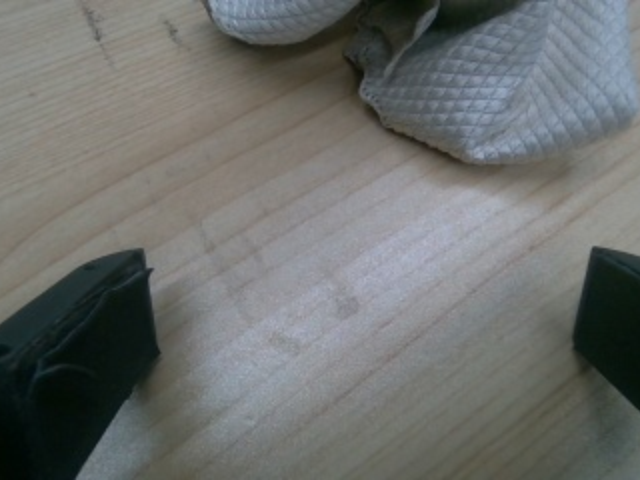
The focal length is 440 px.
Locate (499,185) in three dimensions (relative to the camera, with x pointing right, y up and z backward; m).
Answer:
(0.047, 0.014, -0.114)

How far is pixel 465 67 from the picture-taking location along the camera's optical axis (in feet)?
0.335

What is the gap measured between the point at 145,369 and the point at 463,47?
3.99 inches

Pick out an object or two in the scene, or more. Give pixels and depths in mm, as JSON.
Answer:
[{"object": "cloth", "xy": [503, 91], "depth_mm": 103}]

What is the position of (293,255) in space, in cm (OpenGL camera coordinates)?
(-0.7, -0.4, -10.7)

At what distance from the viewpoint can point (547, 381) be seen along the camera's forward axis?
95mm

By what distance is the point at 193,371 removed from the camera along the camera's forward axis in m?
0.096

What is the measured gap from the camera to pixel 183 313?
0.331 ft

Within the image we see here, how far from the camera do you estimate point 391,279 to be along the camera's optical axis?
4.10 inches

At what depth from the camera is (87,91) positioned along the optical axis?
0.418 ft

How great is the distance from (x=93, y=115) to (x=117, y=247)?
0.044 metres

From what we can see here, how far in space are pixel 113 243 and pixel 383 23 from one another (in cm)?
9.2

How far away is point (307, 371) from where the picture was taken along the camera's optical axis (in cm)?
9.6

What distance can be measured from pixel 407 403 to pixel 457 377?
0.041 ft

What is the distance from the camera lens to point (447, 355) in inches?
3.82

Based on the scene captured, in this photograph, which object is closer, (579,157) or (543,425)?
(543,425)

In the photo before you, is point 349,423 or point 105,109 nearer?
point 349,423
